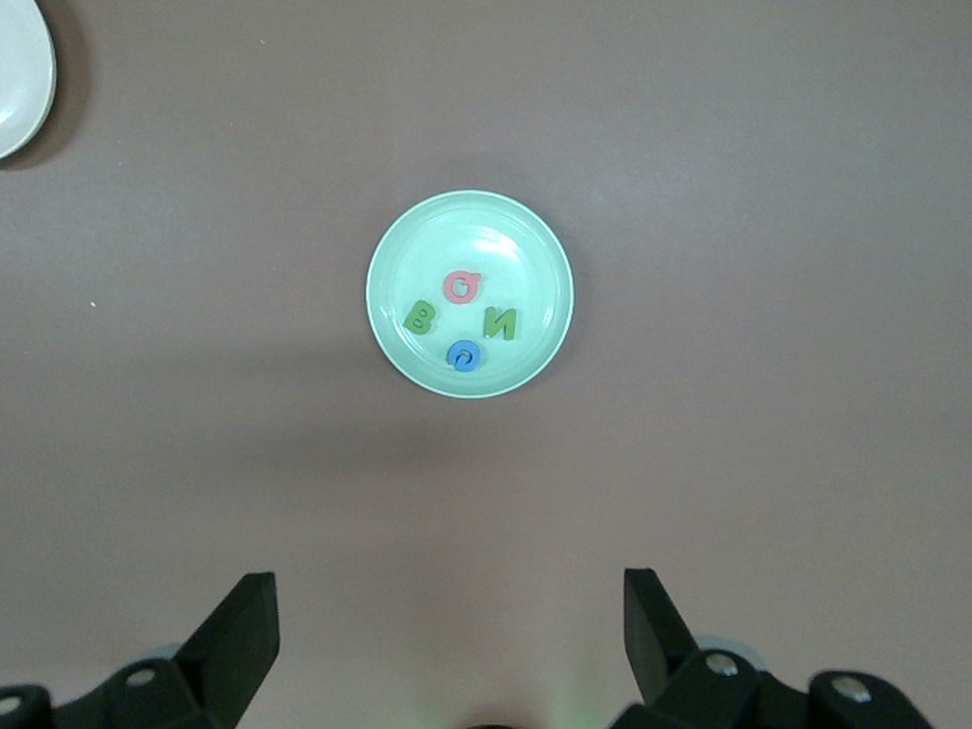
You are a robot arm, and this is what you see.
- the mint green plate at (471, 284) width: 198 mm.
